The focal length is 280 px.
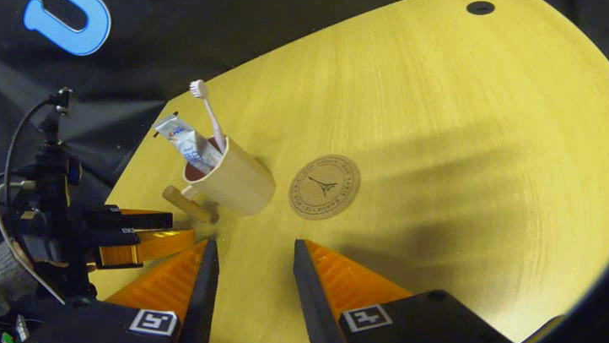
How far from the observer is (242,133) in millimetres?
484

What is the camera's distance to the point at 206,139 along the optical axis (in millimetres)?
315

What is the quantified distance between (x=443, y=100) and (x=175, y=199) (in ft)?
1.16

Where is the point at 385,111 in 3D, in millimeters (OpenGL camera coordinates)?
(106, 82, -329)

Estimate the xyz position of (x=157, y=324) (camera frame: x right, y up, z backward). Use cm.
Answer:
(-4.4, -6.3, -6.9)

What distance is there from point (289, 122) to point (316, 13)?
30.9 centimetres

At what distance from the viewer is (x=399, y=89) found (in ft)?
1.10

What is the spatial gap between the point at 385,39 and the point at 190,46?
47.9cm

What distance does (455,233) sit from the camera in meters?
0.21

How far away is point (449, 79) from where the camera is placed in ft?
0.96

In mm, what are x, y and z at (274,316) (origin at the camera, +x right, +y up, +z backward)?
(-19, -169, -241)

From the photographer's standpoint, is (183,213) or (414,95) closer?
(414,95)

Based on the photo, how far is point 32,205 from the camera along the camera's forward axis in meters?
0.15

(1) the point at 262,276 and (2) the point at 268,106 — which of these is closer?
(1) the point at 262,276

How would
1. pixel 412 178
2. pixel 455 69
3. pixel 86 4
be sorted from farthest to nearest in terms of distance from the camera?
pixel 86 4
pixel 455 69
pixel 412 178

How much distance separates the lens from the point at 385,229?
0.25m

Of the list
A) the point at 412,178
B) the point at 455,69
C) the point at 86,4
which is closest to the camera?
the point at 412,178

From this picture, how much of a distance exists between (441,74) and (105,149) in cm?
122.4

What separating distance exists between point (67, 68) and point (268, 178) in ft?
2.77

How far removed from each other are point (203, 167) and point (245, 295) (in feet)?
0.60

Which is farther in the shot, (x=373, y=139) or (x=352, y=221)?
(x=373, y=139)

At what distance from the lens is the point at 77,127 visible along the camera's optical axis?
0.82 metres

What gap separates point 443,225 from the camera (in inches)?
8.52
